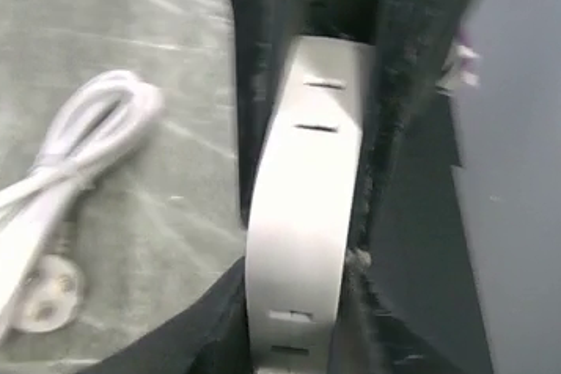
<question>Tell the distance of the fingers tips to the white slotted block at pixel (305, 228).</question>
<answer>5.2 centimetres in a straight line.</answer>
